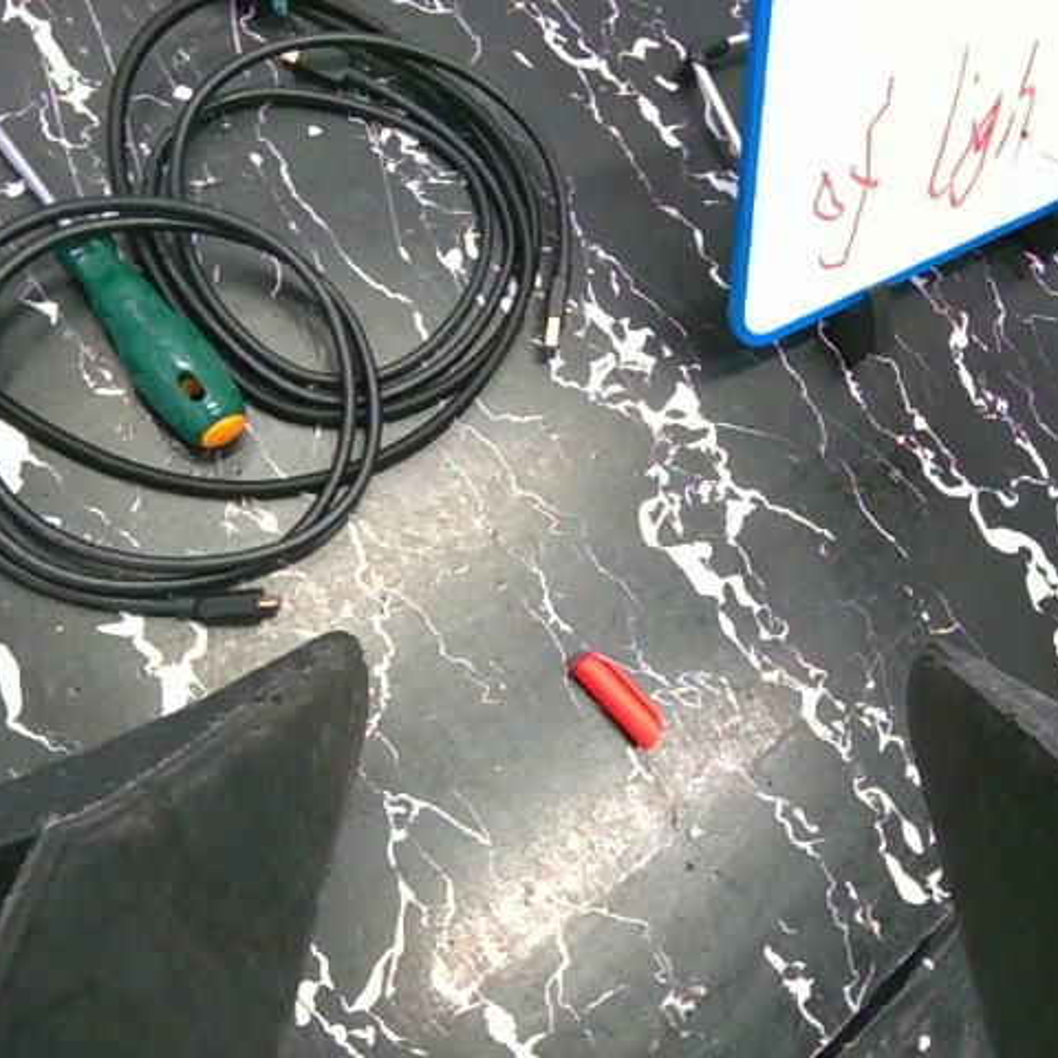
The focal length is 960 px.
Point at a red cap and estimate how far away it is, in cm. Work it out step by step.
Location: (598, 673)
Edges: (580, 654), (658, 738)
Apparent size = sqrt((658 - 580)^2 + (738 - 654)^2) = 115 px
Actual size: about 4.4 cm
Depth = focal length * actual size / apparent size = 960 * 4.4 / 115 = 36.7 cm
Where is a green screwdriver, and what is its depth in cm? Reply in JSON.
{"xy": [181, 380], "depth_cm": 31.7}
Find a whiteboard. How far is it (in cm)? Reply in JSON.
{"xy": [902, 87], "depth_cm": 36.3}
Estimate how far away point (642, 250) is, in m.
0.422
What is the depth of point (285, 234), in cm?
36.5
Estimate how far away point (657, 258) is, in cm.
42.3
